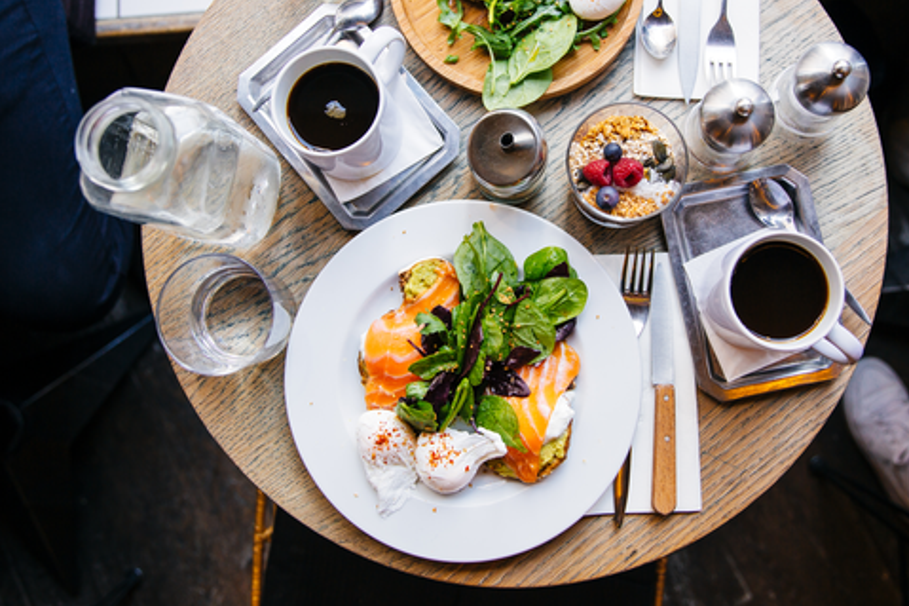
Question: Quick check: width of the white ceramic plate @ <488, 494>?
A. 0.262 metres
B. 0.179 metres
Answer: A

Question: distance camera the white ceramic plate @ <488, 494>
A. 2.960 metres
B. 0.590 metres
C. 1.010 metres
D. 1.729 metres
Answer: B

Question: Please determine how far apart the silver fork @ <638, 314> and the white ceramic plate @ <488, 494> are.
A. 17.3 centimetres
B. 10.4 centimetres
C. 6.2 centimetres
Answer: A

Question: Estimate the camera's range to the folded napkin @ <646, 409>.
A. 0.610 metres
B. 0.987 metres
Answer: A

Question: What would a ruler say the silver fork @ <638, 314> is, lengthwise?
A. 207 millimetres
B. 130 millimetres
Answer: A

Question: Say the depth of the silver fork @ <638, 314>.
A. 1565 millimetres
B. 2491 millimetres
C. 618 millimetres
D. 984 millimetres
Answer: C

